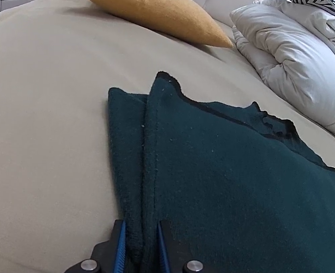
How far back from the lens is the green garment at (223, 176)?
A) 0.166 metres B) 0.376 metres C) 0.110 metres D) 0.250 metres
A

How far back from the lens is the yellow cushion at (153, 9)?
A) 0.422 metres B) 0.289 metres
A

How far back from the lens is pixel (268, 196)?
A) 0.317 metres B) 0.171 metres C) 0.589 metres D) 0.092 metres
B

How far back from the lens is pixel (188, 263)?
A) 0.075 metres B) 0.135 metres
A

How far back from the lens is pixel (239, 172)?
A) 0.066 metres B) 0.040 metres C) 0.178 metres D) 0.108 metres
C

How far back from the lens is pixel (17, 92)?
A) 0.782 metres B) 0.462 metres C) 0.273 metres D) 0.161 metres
D

